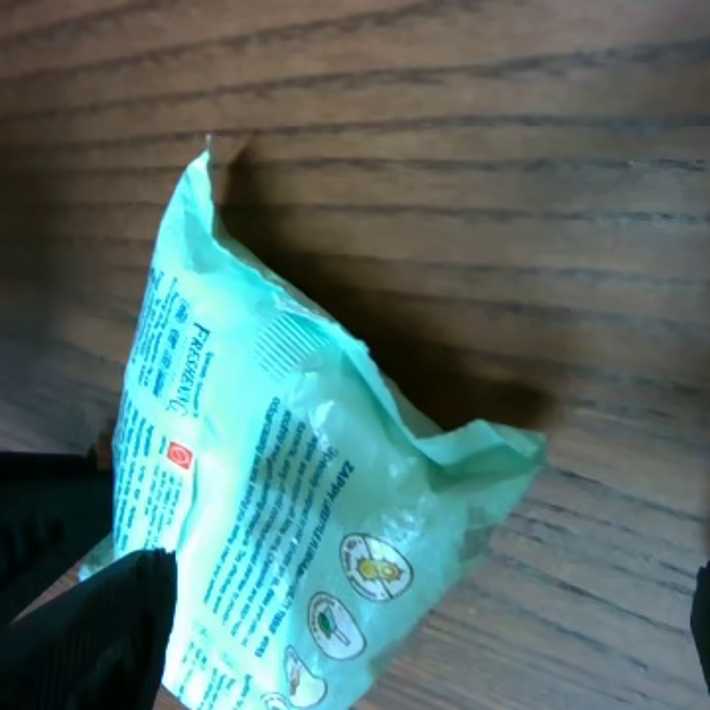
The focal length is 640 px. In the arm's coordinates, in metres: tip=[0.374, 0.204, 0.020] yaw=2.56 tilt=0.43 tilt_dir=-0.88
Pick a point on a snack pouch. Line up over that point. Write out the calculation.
Snack pouch: pixel (322, 505)
Going straight down, the gripper lands at: (466, 545)
Offset right in the image ≈ -0.026 m
Offset up in the image ≈ 0.002 m
Image right, in the arm's axes = (cos(yaw), sin(yaw)) = (cos(2.56), sin(2.56)) = (-0.836, 0.549)
Image up, in the arm's axes = (-sin(yaw), cos(yaw)) = (-0.549, -0.836)
Move = offset right · image right + offset up · image up = -0.026 · (-0.836, 0.549) + 0.002 · (-0.549, -0.836) = (0.021, -0.016) m
Target = tip + move = (0.374, 0.204) + (0.021, -0.016) = (0.395, 0.188) m
Distance to move = √(0.021² + (-0.016)²) = 0.026 m
Lined up to begin with (within 0.02 m)? 0.026 ≥ 0.02, so no
